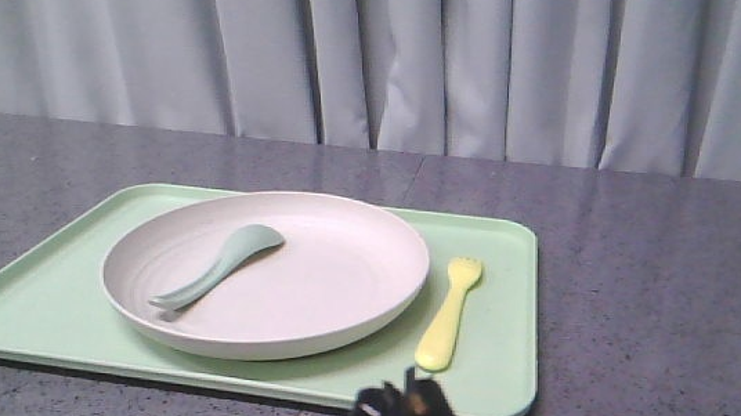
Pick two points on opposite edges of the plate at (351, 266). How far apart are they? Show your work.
Physical size ≈ 21.5 cm
Edges: (101, 276), (426, 276)
Size in pixels = 426 − 101 = 325 px
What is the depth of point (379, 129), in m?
0.81
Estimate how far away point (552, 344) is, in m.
0.45
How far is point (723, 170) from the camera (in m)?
0.74
